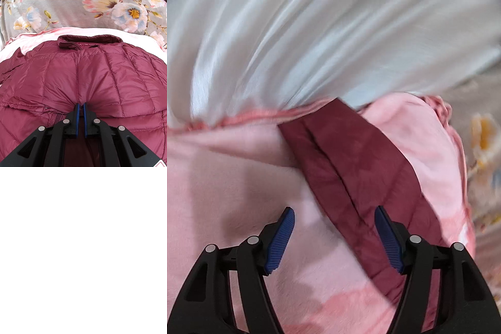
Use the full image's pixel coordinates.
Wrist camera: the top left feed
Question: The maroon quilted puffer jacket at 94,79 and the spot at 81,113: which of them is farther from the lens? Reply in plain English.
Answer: When the maroon quilted puffer jacket at 94,79 and the spot at 81,113 are compared by camera distance, the farther is the maroon quilted puffer jacket at 94,79.

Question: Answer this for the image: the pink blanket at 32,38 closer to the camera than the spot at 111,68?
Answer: No

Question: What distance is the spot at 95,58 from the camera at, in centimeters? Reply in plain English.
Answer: The distance from the camera to the spot at 95,58 is 15.5 cm.

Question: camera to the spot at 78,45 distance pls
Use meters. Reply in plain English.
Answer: The spot at 78,45 is at a depth of 0.221 m.

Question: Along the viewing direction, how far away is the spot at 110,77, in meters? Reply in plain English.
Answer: The spot at 110,77 lies at roughly 0.124 m from the camera.

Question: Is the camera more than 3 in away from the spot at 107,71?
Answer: Yes

